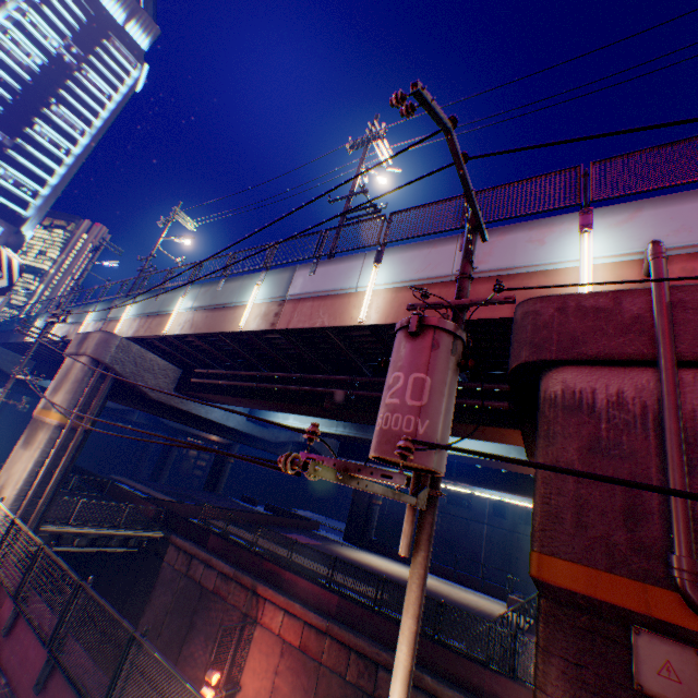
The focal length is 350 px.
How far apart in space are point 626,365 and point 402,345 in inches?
149

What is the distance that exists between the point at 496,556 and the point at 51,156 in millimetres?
75995

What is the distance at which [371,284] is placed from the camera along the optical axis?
9.88 metres

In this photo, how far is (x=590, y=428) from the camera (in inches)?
202

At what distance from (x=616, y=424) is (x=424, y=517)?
3.19 metres

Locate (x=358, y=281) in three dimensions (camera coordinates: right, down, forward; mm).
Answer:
(272, -1965, 10227)

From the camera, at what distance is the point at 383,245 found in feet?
34.2

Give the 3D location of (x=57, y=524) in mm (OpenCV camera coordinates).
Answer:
(-14407, 8644, 17234)

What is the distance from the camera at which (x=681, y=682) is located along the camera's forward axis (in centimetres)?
364

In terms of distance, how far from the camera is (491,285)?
7918 millimetres

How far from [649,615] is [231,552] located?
63.4 feet

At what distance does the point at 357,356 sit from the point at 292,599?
11801 mm

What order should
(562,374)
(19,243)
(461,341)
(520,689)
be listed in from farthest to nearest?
(19,243), (520,689), (562,374), (461,341)

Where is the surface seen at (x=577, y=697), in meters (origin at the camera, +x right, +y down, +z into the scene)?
(2.67, 4.07, 4.08)

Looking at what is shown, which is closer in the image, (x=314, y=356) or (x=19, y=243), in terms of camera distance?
(x=314, y=356)

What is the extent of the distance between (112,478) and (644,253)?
150 ft

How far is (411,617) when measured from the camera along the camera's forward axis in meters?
3.74

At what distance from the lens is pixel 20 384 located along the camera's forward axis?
113 ft

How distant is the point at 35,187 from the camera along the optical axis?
45.2m

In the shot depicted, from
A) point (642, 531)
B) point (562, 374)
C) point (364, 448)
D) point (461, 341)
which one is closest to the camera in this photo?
point (461, 341)

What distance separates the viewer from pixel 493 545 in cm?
4094

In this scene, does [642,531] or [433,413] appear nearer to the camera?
[433,413]

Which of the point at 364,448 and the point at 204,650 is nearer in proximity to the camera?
the point at 204,650
